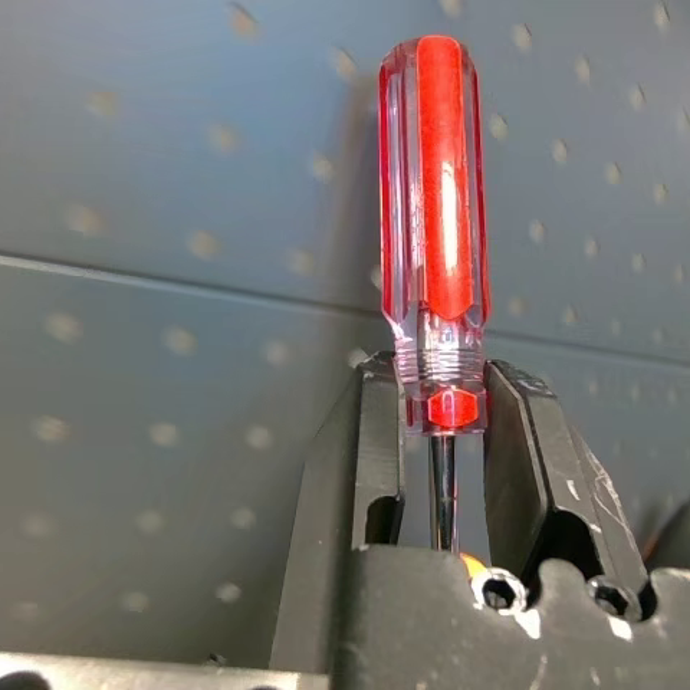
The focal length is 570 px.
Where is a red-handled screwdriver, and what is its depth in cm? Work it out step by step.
Pixel: (431, 209)
Edges: (382, 295), (486, 291)
Apparent size = √((486 − 382)² + (295 − 291)²) = 104 px
Physical size ≈ 2.2 cm
Distance = focal length × physical size / apparent size = 570 × 2.2 / 104 = 12.1 cm
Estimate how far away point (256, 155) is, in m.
0.134
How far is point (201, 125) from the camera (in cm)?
12.7
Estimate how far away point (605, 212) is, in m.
0.189
